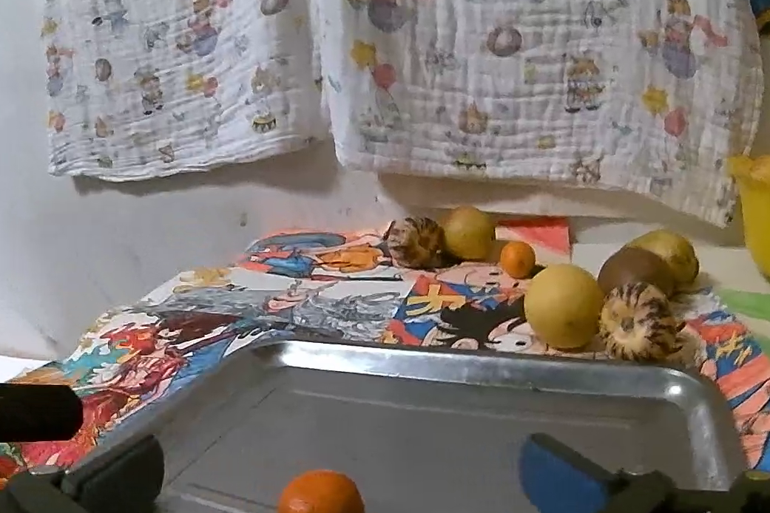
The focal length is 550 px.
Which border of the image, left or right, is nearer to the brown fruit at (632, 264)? right
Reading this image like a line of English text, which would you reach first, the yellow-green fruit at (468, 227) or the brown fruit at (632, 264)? the yellow-green fruit
